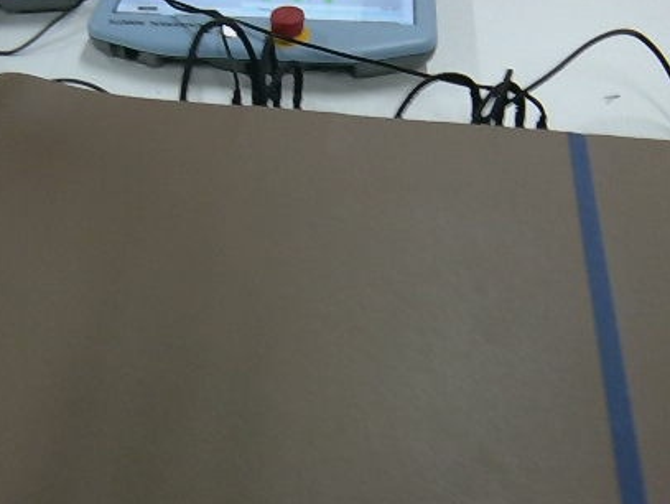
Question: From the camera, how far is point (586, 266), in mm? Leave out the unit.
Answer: 379

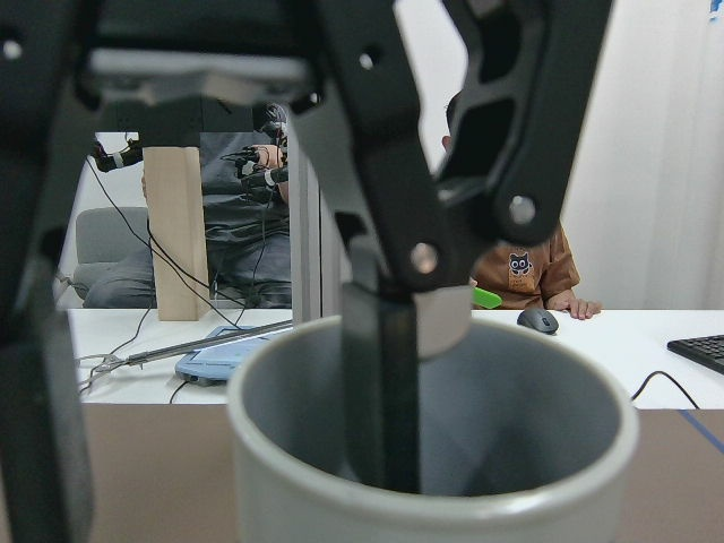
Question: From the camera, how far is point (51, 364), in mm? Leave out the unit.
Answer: 90

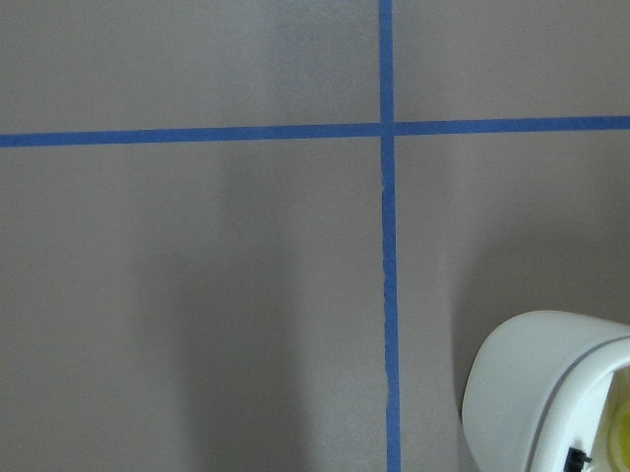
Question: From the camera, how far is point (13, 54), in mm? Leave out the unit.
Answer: 354

